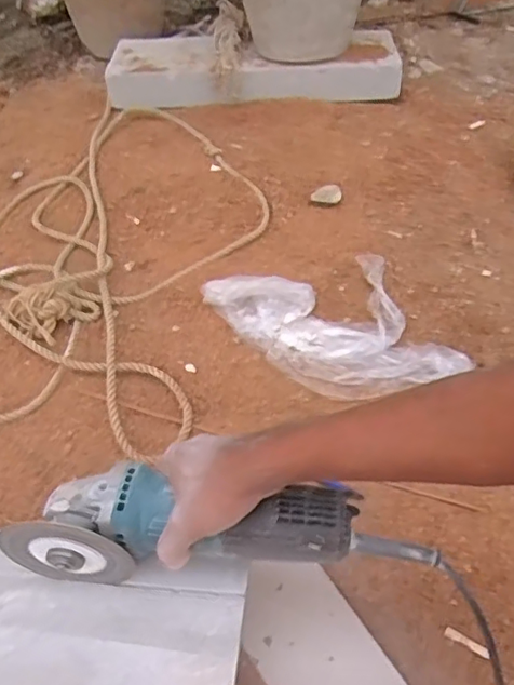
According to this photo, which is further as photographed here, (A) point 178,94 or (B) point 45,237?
(A) point 178,94

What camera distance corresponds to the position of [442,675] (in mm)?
571

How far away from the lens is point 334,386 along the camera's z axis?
2.658ft

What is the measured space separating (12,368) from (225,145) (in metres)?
0.614

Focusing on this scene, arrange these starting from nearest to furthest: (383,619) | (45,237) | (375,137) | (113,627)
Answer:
1. (113,627)
2. (383,619)
3. (45,237)
4. (375,137)

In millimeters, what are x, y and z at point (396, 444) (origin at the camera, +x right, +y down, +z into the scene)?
(93, 68, 413)

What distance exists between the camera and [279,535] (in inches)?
18.71

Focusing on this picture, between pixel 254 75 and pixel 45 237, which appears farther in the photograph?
pixel 254 75

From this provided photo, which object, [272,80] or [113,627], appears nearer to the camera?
[113,627]

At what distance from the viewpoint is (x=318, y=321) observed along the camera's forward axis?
0.886 m

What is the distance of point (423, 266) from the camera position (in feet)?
3.189

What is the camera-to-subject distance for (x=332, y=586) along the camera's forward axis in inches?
24.39

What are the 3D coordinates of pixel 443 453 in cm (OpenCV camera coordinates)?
(12.1, 7.2, 40.2)

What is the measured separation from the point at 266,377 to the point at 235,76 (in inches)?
28.30

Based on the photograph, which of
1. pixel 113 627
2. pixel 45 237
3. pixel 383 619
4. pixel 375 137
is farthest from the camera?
pixel 375 137

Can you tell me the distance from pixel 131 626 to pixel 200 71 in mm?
1106

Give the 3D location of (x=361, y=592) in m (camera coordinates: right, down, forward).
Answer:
(0.104, 0.250, 0.623)

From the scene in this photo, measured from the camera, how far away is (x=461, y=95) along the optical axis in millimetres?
1326

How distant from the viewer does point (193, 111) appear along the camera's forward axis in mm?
1283

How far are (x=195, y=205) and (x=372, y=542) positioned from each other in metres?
0.744

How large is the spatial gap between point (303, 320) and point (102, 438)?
1.051ft

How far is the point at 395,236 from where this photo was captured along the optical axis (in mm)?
1034

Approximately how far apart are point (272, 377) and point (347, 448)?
41.9cm
